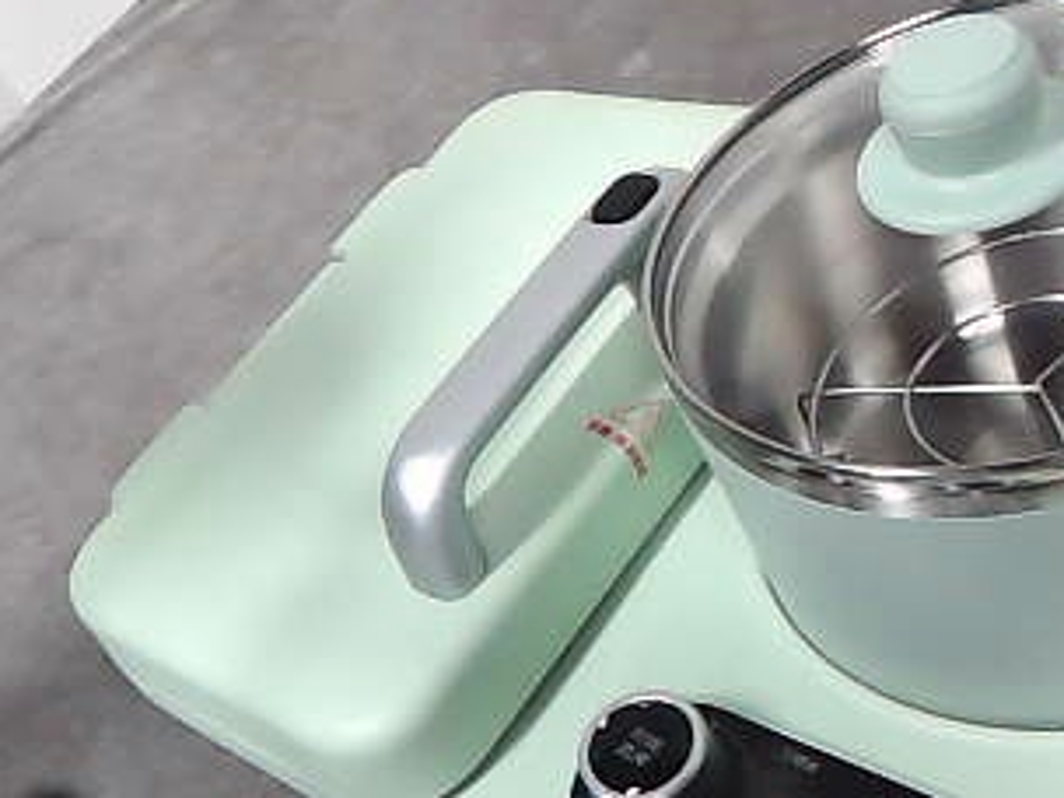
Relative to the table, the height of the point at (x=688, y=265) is 14.4 cm.
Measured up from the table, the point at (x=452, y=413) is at 12.4 cm.
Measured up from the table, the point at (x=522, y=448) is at 10.5 cm.
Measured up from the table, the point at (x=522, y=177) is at 9.1 cm.
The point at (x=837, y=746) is 5.5 cm above the table.
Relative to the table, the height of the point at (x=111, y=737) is 0.0 cm.
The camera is 38.3 cm above the table.
